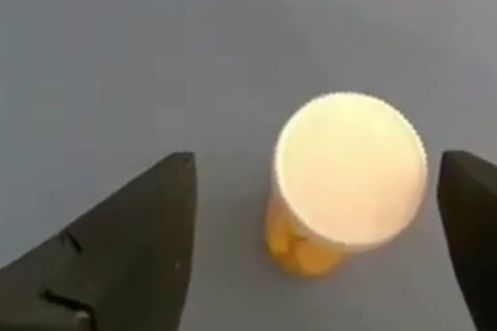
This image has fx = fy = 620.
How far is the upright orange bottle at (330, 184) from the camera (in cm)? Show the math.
True span ≈ 2.5 cm
Opposite edges: (274, 177), (423, 196)
Span in the image = √((423 − 274)² + (196 − 177)²) = 150 px
Depth = focal length × true span / span in the image = 620 × 2.5 / 150 = 10.3 cm
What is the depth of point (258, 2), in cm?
18.9
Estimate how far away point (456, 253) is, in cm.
10.0
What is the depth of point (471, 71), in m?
0.18
